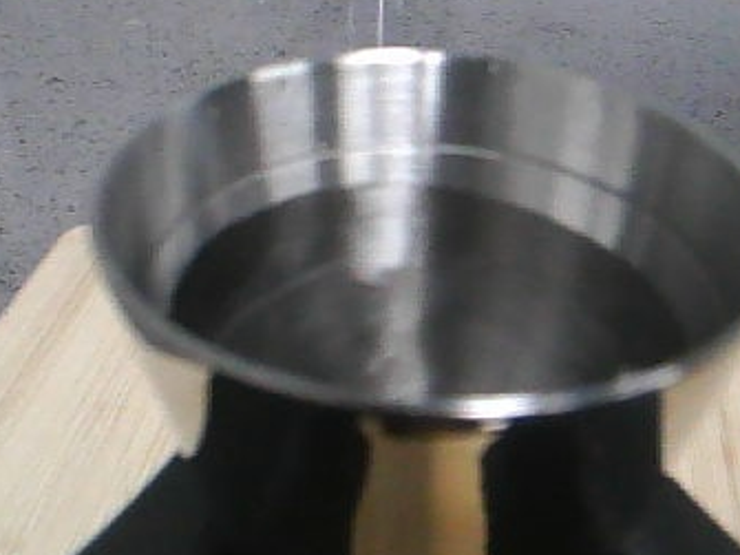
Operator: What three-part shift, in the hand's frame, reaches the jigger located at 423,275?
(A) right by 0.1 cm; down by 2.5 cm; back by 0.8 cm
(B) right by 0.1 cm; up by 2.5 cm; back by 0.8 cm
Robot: (B) right by 0.1 cm; up by 2.5 cm; back by 0.8 cm
